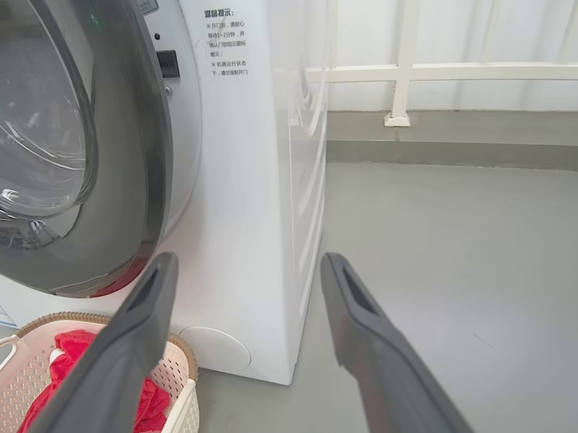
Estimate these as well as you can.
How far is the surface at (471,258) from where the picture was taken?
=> Around 0.831 meters.
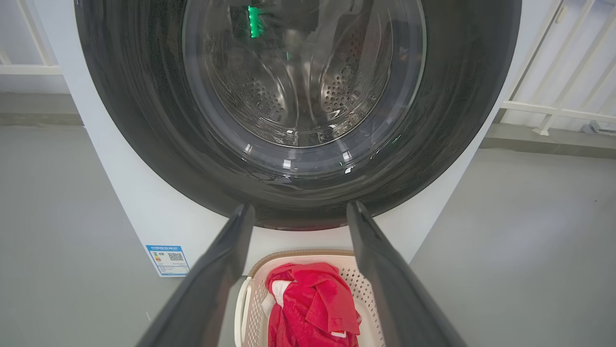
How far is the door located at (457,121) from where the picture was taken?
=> Around 0.337 meters.
